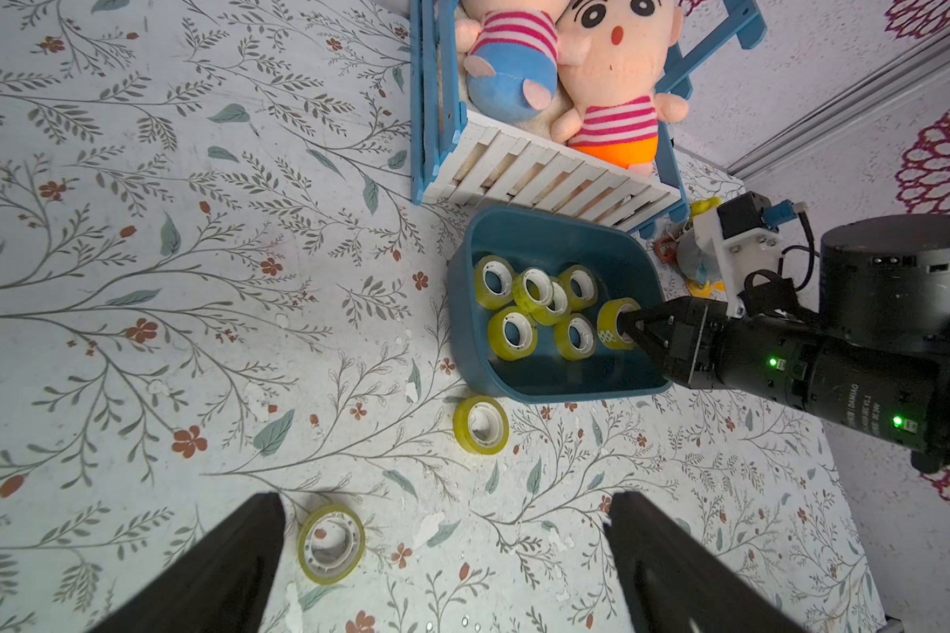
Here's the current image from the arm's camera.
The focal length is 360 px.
Prompt: whats the distance gripper tips -> the roll
Answer in a sentence.
Response: The gap from the gripper tips to the roll is around 0.206 m.

